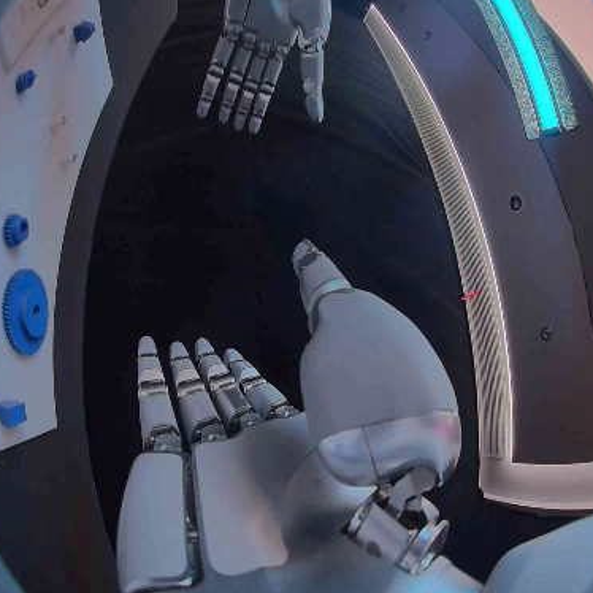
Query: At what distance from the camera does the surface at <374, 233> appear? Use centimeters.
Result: 83.6 cm
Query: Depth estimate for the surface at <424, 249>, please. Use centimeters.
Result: 93.8 cm
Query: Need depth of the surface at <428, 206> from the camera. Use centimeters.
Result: 104.7 cm
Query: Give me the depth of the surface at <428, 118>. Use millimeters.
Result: 1159 mm
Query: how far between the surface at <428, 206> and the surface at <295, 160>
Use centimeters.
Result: 81.2 cm
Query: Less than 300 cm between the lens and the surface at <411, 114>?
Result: yes
